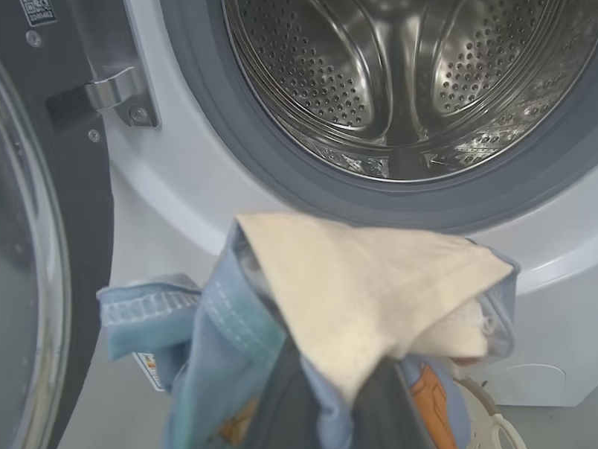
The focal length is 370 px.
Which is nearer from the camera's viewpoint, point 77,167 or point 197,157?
point 77,167

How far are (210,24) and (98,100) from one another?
81 mm

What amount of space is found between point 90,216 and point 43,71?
0.08 meters

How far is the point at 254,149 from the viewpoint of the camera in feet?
0.92

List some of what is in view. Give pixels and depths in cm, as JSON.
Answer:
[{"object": "drum", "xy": [405, 65], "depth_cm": 55.6}]

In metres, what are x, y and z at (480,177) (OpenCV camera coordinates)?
(0.167, -0.044, 0.322)

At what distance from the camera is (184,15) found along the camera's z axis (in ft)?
0.74

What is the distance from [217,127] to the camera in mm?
272

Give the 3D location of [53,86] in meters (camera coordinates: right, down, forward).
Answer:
(-0.125, -0.071, 0.197)

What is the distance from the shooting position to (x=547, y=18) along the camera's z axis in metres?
0.48

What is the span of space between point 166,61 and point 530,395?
53.3 cm

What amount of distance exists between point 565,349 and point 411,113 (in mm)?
417

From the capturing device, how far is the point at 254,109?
308mm

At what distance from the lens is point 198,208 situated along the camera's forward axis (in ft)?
1.03

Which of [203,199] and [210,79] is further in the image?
[203,199]

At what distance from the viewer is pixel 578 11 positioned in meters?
0.44

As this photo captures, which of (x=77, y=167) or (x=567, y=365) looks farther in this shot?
(x=567, y=365)

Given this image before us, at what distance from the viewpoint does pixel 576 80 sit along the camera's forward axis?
27.6cm
